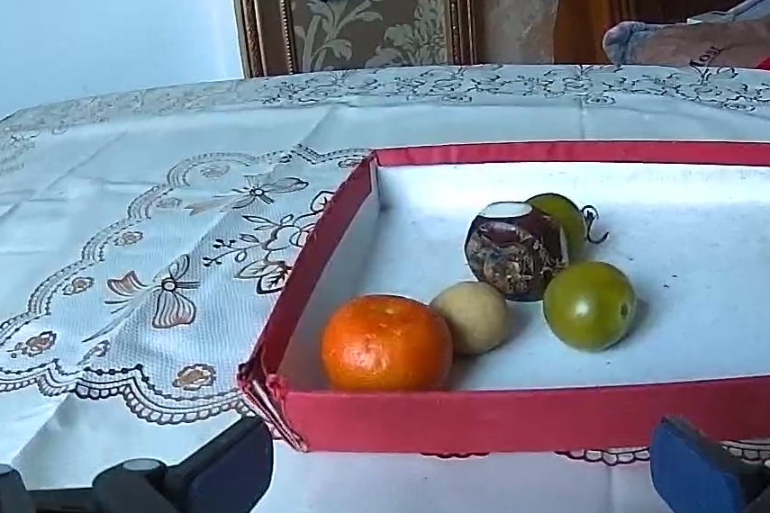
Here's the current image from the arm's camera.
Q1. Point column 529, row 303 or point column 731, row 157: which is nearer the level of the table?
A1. point column 529, row 303

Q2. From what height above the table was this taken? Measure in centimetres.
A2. 16.1 cm

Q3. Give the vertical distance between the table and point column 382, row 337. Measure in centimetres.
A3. 3.2 cm

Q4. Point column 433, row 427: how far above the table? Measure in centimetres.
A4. 1.6 cm

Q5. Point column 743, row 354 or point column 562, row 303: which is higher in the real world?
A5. point column 562, row 303

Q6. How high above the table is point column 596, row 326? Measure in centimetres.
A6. 1.7 cm

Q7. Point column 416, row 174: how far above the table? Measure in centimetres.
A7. 2.2 cm

